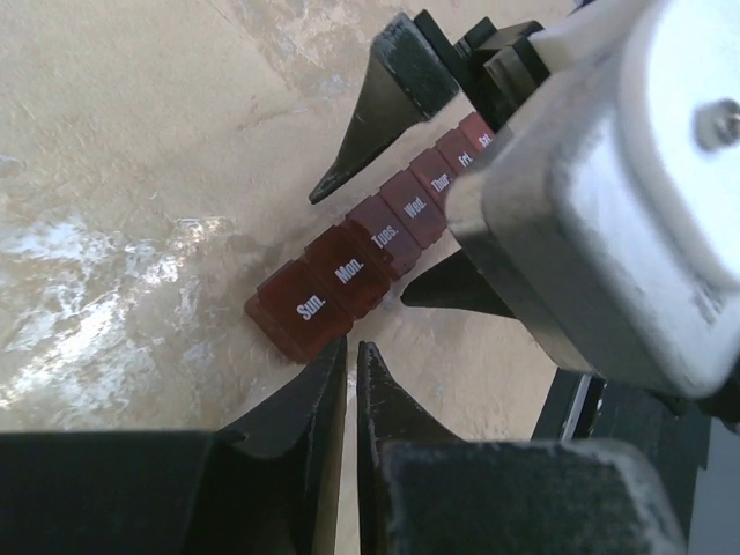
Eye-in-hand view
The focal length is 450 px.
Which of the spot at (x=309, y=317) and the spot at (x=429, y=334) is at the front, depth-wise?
Closer: the spot at (x=309, y=317)
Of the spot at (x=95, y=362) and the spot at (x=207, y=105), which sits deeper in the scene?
It's the spot at (x=207, y=105).
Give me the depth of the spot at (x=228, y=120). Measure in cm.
Roughly 21.6 cm.
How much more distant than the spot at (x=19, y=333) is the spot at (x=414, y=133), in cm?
The spot at (x=414, y=133) is farther by 13.5 cm.
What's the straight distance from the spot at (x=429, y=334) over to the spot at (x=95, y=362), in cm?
approx 15.6 cm
